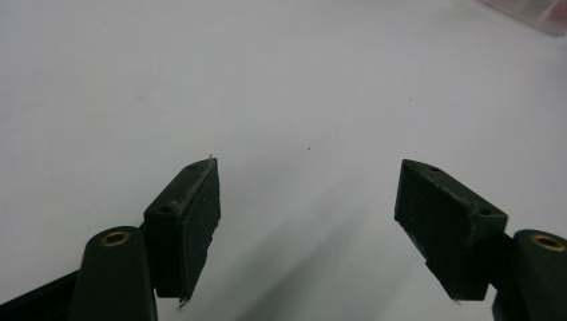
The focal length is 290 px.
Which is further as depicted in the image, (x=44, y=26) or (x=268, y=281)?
(x=44, y=26)

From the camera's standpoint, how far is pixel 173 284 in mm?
69

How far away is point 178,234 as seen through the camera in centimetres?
6.7

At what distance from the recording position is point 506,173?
0.606 ft

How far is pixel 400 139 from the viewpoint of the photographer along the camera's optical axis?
188mm

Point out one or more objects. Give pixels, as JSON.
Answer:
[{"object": "clear tub", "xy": [535, 11]}]

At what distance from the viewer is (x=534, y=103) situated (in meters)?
0.233

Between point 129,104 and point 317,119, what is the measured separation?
0.378 ft

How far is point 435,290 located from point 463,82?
0.178 m

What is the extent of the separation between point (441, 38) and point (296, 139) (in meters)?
0.201

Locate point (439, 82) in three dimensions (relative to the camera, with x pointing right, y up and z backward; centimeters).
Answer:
(12.4, 6.3, -23.1)

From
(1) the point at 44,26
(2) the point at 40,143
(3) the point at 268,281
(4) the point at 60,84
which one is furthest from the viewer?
(1) the point at 44,26

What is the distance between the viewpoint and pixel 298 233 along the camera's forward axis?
14.1 cm

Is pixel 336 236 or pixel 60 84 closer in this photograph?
pixel 336 236

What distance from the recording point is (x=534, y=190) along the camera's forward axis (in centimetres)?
18.0

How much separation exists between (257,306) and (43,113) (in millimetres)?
156

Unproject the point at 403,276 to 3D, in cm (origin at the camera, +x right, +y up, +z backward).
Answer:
(5.6, -5.5, -13.6)

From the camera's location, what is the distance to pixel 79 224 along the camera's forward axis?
129 mm
